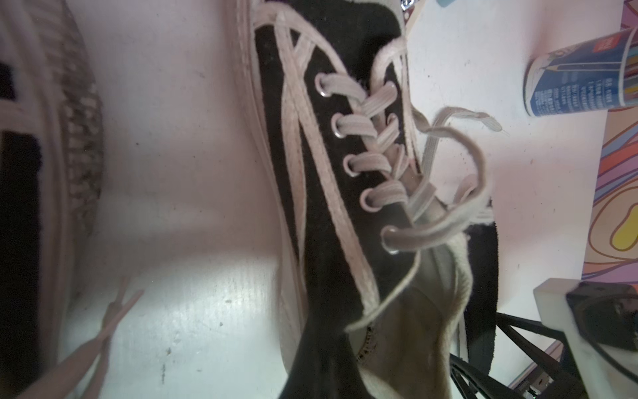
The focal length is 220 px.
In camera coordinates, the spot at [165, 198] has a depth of 4.1 inches.
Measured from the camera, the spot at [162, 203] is 4.1 inches away.
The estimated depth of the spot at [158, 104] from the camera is 3.9 inches.
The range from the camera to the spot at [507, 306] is 12.1 inches.
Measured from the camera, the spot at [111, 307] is 3.9 inches away.
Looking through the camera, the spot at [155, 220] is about 4.1 inches away.
